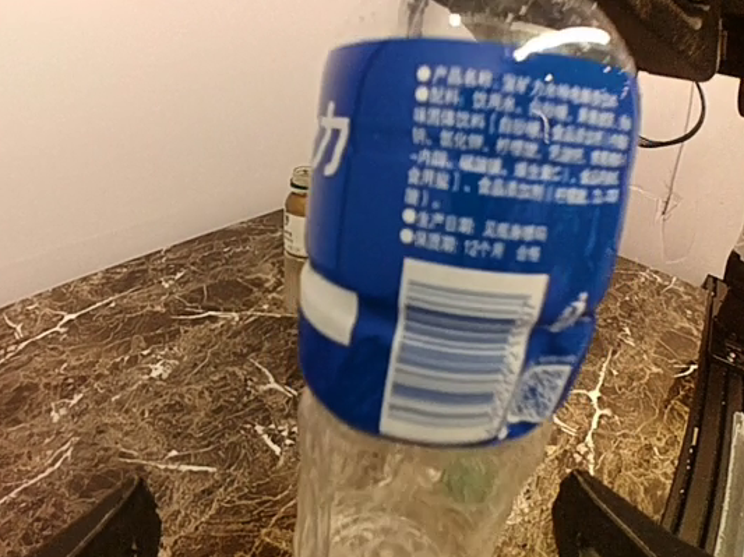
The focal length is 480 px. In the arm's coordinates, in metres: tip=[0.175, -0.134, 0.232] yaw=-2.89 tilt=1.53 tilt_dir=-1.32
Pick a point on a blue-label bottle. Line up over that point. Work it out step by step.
Blue-label bottle: pixel (464, 265)
Spot straight below the gripper: (358, 506)
Gap right in the image ~ 0.011 m
Gap up in the image ~ 0.001 m
Image right, in the arm's axes = (cos(yaw), sin(yaw)) = (cos(-2.89), sin(-2.89)) = (-0.969, -0.249)
Image up, in the arm's axes = (-sin(yaw), cos(yaw)) = (0.249, -0.969)
Move = gap right * image right + gap up * image up = 0.011 * (-0.969, -0.249) + 0.001 * (0.249, -0.969) = (-0.010, -0.004) m
Target = tip + move = (0.175, -0.134) + (-0.010, -0.004) = (0.165, -0.138) m
Distance to move = sqrt((-0.010)**2 + (-0.004)**2) = 0.011 m
Lined up before the move (within 0.02 m)? 0.011 < 0.02, so yes
